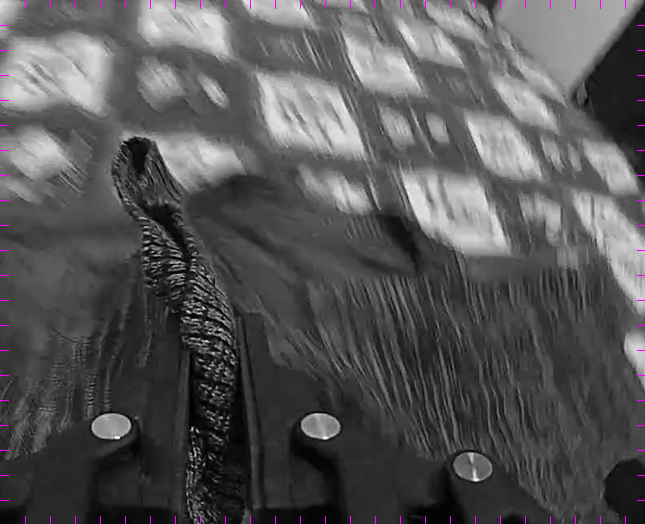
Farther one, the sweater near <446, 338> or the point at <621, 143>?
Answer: the point at <621, 143>
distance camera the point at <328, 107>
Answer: 15.0 in
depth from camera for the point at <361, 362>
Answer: 9.3 in
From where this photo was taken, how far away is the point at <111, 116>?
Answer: 11.2 in
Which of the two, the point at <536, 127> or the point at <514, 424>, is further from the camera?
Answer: the point at <536, 127>
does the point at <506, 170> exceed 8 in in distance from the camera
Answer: yes
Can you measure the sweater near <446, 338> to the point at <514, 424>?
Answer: 2.4 in
